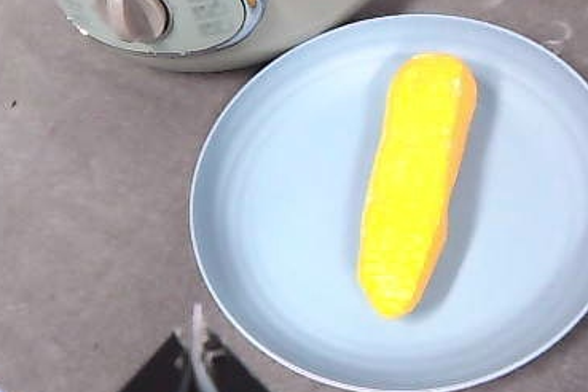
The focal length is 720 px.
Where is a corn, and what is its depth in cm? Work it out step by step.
Pixel: (431, 96)
Edge pixels: (383, 315), (441, 53)
Size in the image = √((441 - 383)² + (315 - 53)²) = 268 px
Physical size ≈ 12.8 cm
Distance = focal length × physical size / size in the image = 720 × 12.8 / 268 = 34.4 cm
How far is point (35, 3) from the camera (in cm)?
51.7
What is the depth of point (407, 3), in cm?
41.3
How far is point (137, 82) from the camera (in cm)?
45.4
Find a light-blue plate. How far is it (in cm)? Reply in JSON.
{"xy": [540, 203], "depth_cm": 33.4}
